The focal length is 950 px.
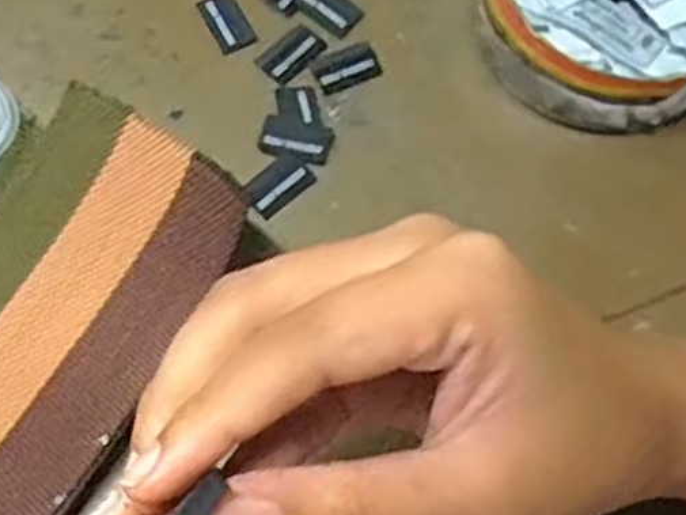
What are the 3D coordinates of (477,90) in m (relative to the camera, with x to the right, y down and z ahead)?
(0.049, -0.061, 0.349)

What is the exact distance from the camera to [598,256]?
327mm

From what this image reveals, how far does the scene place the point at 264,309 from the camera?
19.4cm

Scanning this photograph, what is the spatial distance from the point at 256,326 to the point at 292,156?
0.15 metres

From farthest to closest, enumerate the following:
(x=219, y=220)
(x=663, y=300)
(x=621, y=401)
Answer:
1. (x=663, y=300)
2. (x=219, y=220)
3. (x=621, y=401)

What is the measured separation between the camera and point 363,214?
32.6 centimetres

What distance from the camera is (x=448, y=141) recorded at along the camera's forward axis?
0.34m

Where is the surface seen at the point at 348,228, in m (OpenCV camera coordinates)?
(0.002, -0.010, 0.324)

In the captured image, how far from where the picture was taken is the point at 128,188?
28.8 centimetres

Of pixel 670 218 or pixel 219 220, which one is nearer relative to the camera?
pixel 219 220

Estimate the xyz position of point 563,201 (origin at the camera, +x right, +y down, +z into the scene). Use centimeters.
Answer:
(7.5, -1.9, 33.1)

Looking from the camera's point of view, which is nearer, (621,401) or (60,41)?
(621,401)

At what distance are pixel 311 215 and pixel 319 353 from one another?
151 mm

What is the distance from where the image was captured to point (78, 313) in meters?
0.28

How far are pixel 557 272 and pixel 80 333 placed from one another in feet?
0.52

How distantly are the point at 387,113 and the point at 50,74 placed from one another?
12.2cm

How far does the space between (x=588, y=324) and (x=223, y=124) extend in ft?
0.55

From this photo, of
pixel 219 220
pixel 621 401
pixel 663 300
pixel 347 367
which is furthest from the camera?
pixel 663 300

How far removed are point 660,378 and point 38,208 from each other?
0.19m

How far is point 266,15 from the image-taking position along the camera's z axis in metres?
0.36

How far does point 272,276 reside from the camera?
0.644 ft

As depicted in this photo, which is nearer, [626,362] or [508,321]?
[508,321]

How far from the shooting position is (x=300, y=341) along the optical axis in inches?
7.08
